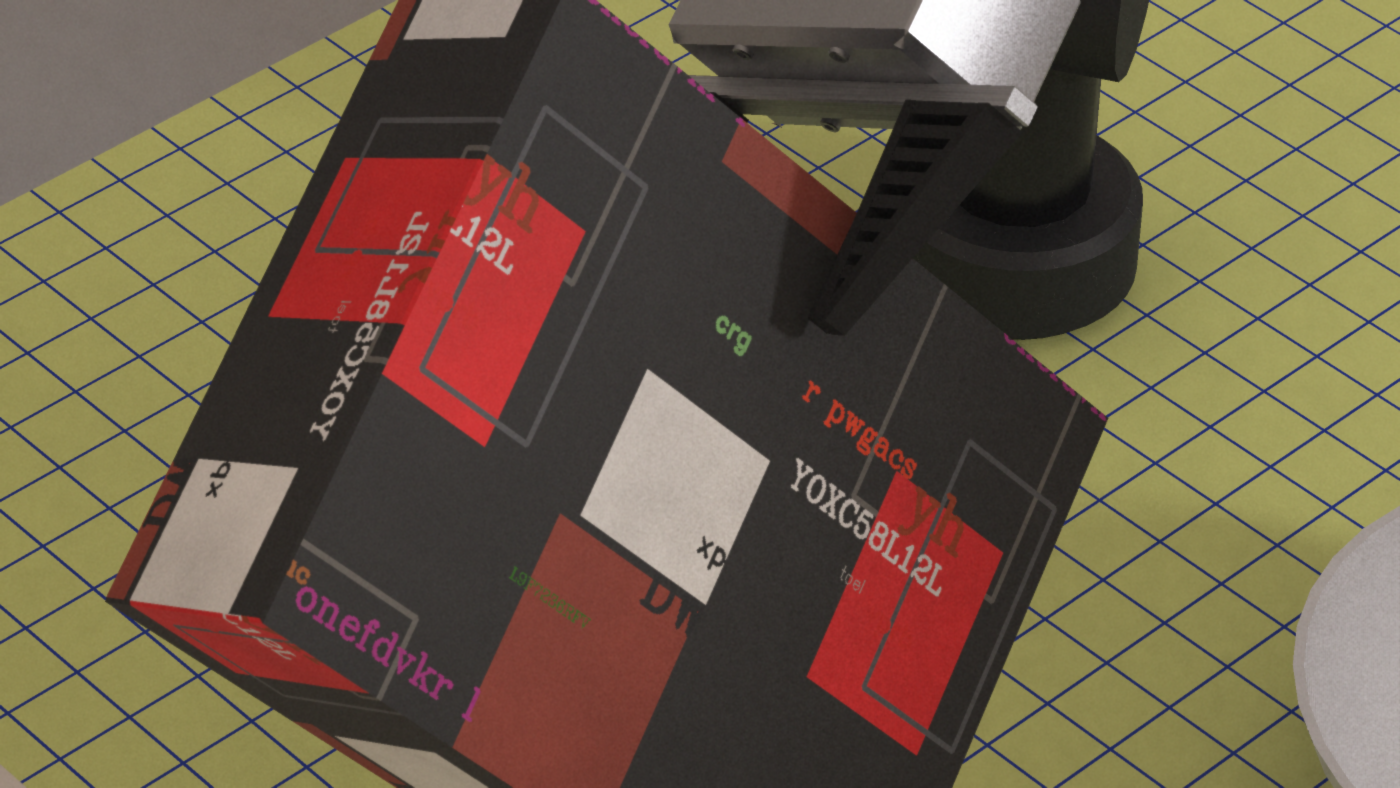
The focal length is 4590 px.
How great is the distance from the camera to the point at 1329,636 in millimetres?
1260

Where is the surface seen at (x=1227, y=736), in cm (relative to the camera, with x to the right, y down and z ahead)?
(14.9, 9.6, 129.2)

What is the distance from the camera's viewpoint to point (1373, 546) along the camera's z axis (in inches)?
50.18

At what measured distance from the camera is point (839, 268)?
1.028m

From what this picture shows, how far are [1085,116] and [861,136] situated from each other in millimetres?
125

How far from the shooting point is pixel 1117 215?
55.56 inches

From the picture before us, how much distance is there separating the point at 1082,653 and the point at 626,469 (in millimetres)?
343

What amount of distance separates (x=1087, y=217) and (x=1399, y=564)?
0.592ft

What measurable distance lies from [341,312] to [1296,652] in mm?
362

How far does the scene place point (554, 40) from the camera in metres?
0.984

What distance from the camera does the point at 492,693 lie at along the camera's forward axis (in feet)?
3.216

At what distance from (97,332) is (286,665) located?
1.536ft

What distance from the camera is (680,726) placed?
1015mm

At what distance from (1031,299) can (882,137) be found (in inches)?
4.52

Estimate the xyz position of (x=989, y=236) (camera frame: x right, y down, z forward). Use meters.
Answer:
(0.089, -0.048, 1.403)

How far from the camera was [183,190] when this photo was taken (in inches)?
57.96

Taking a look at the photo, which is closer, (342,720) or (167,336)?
(342,720)

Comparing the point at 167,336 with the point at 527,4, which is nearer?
the point at 527,4

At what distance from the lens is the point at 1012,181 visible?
4.579 ft

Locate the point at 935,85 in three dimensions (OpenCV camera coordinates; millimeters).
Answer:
(53, -70, 1039)
